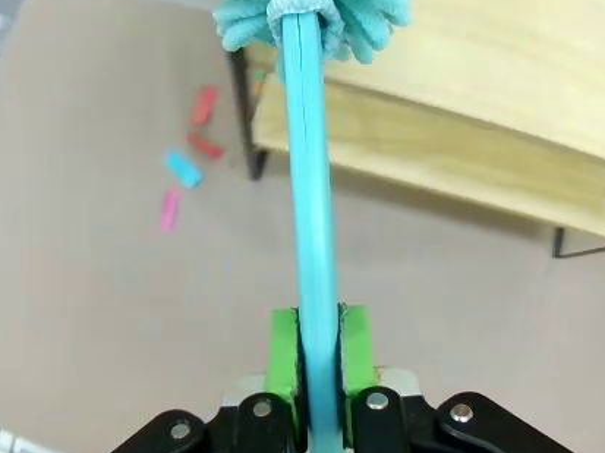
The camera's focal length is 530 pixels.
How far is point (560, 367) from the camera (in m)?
0.59
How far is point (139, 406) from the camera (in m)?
0.58
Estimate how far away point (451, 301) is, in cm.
60.9
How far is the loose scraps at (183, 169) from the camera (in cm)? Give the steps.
Real size ≈ 5.3 cm
Opposite edges: (167, 153), (197, 183)
Size in the image = √((197 - 167)² + (183 - 153)²) = 42 px
Depth = focal length · real size / size in the image = 530 · 5.3 / 42 = 66.9 cm
